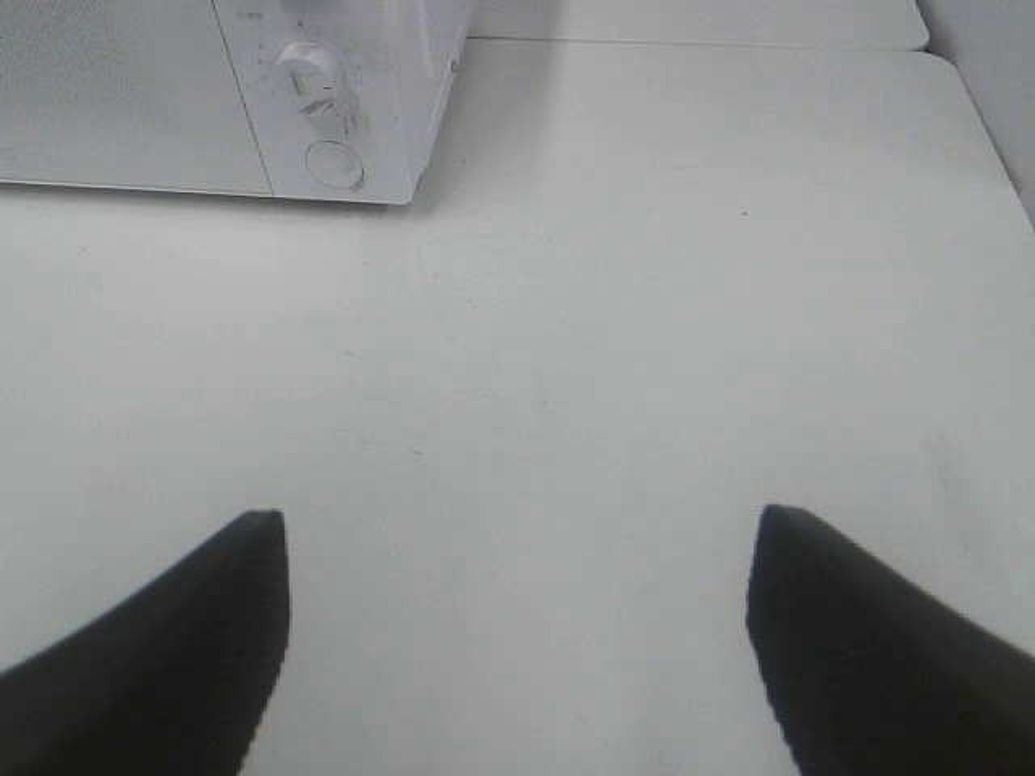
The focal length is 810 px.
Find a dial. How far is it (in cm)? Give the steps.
Pixel: (311, 76)
Edges: (286, 96), (335, 57)
Apparent span = sqrt((335 - 286)**2 + (96 - 57)**2) = 63 px
Real span ~ 3.5 cm
Distance = focal length * real span / apparent span = 810 * 3.5 / 63 = 45.0 cm
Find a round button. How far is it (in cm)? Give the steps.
Pixel: (335, 165)
Edges: (308, 164), (363, 164)
Apparent span = 363 - 308 = 55 px
Real span ~ 3.5 cm
Distance = focal length * real span / apparent span = 810 * 3.5 / 55 = 51.5 cm
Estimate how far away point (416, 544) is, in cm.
38.5
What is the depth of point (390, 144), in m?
0.49
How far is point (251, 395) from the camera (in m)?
0.45
